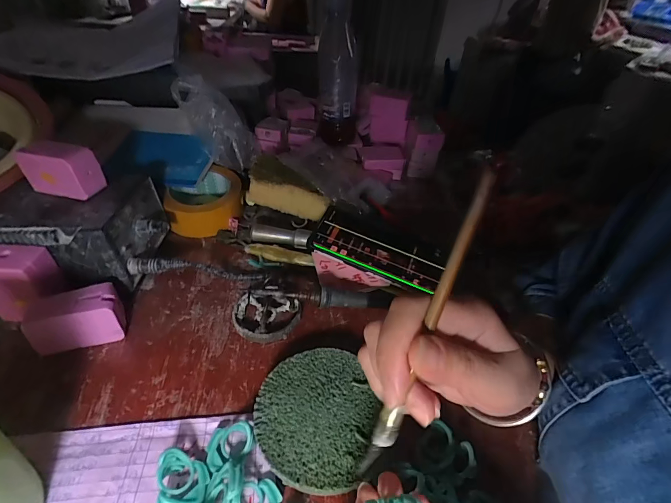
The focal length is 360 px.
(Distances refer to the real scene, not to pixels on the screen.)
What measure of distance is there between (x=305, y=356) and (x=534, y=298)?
0.228m

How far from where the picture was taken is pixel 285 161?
0.466 metres

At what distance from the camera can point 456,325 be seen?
0.180m

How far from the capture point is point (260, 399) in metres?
0.278

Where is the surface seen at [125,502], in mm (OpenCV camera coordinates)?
(-141, 169, 239)

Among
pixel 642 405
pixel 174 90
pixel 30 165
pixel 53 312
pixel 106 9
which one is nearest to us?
pixel 642 405

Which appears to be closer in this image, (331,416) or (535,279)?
(331,416)

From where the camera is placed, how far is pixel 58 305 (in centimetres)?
31.0

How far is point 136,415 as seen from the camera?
287 millimetres

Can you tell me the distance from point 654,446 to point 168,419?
0.314 m

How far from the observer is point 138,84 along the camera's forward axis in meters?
0.566

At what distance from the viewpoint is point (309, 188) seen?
472mm

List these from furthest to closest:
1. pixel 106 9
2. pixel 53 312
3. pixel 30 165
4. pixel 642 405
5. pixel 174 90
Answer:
1. pixel 106 9
2. pixel 174 90
3. pixel 30 165
4. pixel 53 312
5. pixel 642 405

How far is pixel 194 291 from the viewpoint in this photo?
39.3 cm

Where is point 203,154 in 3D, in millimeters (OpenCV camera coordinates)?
(-182, -134, 491)

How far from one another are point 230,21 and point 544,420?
1.976 m

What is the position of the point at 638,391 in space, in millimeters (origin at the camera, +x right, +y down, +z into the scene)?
(165, 76, 193)

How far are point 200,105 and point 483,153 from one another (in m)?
2.349

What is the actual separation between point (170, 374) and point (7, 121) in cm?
41.3

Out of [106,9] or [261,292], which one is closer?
[261,292]

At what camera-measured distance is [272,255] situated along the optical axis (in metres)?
0.437

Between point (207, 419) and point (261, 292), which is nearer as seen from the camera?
point (207, 419)

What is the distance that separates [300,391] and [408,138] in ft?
1.851
